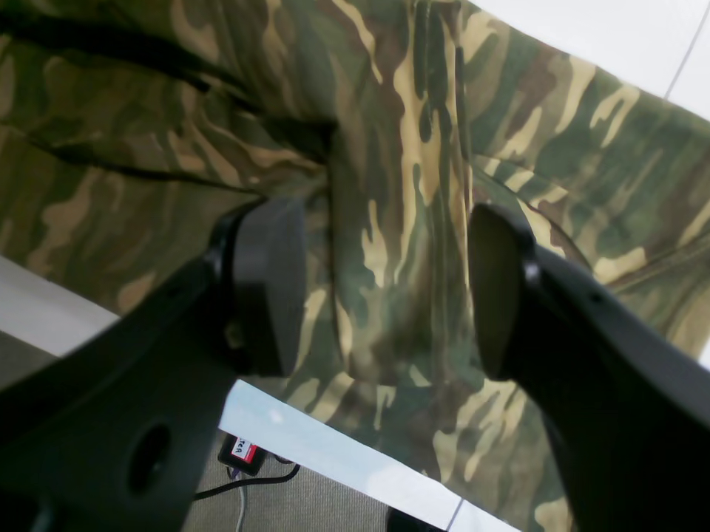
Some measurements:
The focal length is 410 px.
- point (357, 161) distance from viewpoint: 0.136 metres
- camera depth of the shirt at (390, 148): 0.148 metres
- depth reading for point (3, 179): 0.187 metres
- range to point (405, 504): 0.190 metres
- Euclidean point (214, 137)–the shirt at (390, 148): 0.074 metres
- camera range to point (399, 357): 0.163 metres
